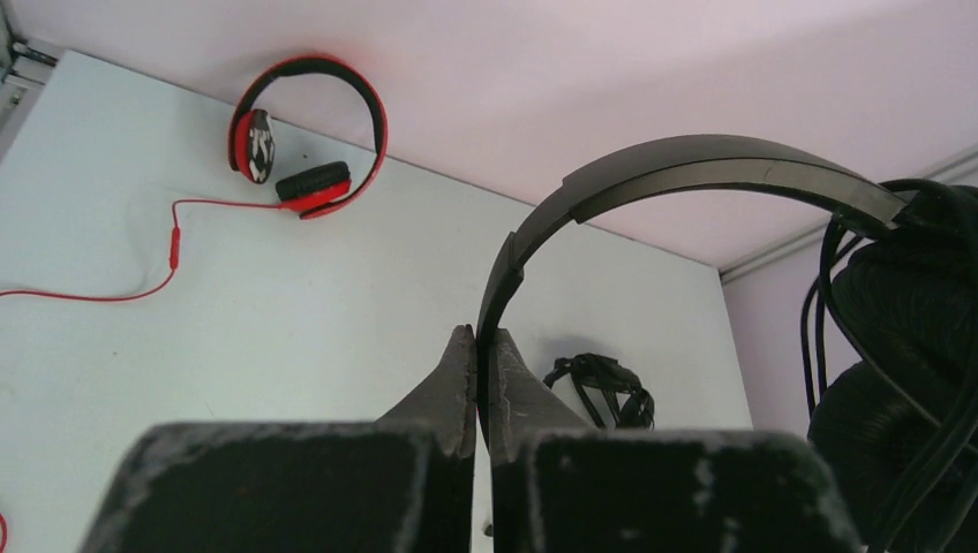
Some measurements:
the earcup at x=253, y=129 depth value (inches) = 21.9
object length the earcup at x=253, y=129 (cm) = 8.0
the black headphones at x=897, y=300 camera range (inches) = 5.0
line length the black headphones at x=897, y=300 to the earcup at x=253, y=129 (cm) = 59.6
